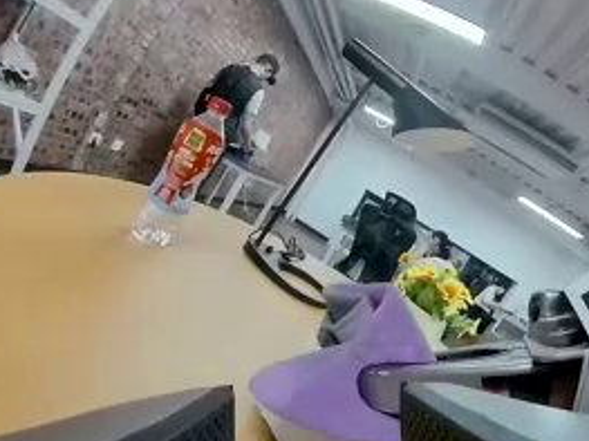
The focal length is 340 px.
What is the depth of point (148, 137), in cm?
278.8
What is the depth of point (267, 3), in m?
3.175
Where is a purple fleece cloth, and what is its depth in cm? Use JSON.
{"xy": [314, 392], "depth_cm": 19.4}
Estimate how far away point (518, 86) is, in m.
2.925
